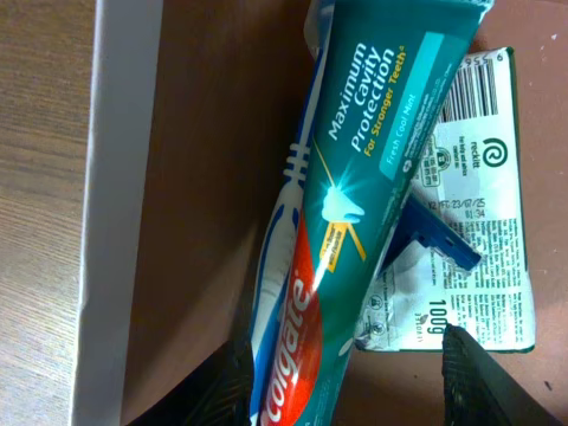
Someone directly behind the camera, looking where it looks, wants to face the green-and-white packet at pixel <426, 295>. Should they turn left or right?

right

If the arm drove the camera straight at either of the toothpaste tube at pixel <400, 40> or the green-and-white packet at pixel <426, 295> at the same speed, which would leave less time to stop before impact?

the toothpaste tube

